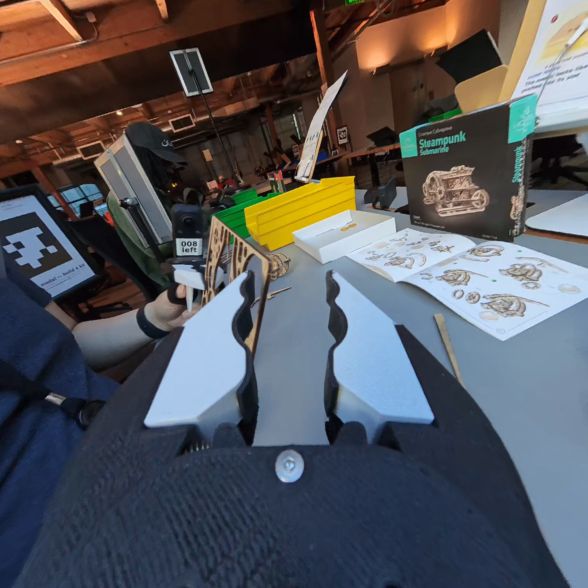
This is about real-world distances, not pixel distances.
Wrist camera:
direct distance the point at 428,376–the point at 235,350 ... 2.4 inches
camera-to-point at 235,350 distance ... 3.2 inches
depth reading for the point at 541,396 ... 6.9 inches
nearer the camera, the point at 238,260 or the point at 135,429 ... the point at 135,429
real distance the point at 238,260 to the point at 22,98 ... 240.5 inches
the point at 22,98 depth value ... 146.2 inches
the point at 428,376 depth ... 2.9 inches
the point at 294,2 distance from lens ... 157.4 inches
